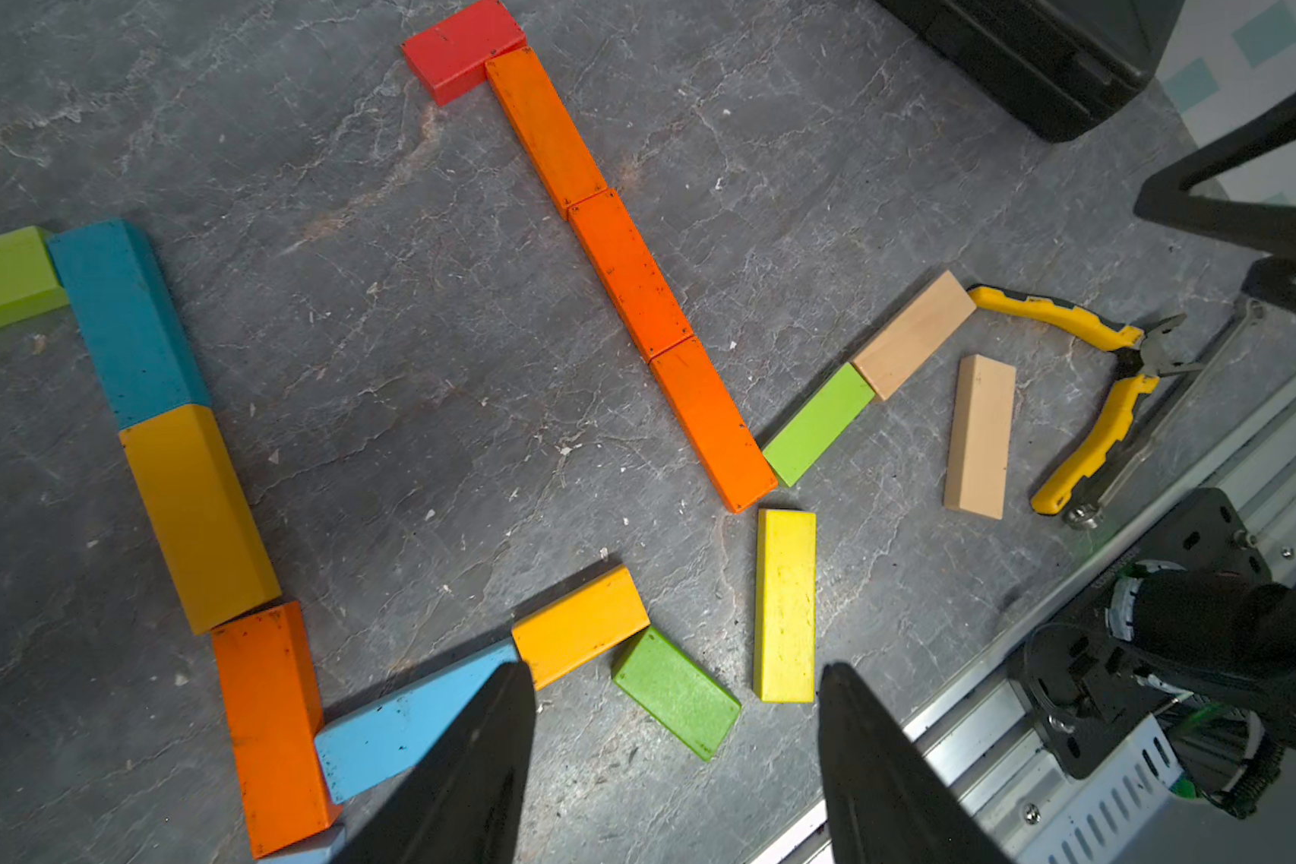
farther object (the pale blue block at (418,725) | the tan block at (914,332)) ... the tan block
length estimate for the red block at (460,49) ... 61 mm
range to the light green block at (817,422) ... 286 mm
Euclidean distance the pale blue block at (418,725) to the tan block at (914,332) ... 321 mm
